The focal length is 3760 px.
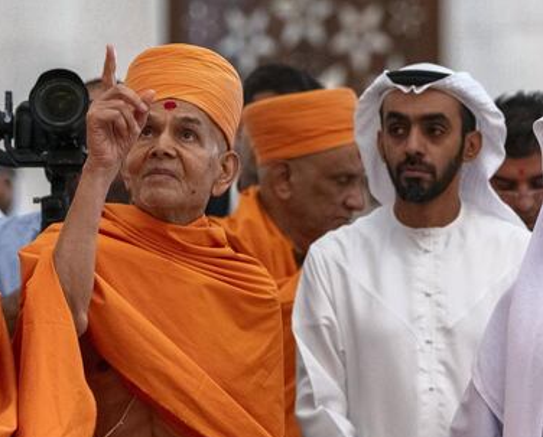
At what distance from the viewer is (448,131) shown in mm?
9745

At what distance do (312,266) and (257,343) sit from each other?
143cm

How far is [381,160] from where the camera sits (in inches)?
396

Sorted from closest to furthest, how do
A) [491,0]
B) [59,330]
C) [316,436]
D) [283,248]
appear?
[59,330] → [316,436] → [283,248] → [491,0]

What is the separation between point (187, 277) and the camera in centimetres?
809

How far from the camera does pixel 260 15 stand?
19636 mm

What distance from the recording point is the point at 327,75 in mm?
19587

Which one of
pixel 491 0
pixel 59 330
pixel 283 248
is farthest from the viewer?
pixel 491 0

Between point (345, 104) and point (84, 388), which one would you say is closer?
point (84, 388)

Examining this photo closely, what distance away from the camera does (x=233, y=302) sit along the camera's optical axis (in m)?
8.20

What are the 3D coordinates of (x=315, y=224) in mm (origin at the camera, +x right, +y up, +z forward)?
(129, -17, 11016)

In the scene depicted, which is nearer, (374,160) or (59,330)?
(59,330)

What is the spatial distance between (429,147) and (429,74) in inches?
7.9

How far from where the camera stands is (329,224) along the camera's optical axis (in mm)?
11055

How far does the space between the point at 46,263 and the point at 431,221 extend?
7.84 ft

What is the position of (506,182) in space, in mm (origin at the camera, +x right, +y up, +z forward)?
(718, 110, 11502)

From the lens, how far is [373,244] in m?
9.77

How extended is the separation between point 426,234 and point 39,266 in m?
2.34

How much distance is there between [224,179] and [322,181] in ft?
8.22

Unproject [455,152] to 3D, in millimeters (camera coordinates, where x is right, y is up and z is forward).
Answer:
(479, 173, 9776)

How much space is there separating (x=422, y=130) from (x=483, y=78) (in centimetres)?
779

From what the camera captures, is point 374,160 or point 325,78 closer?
point 374,160

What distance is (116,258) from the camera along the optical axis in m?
8.02
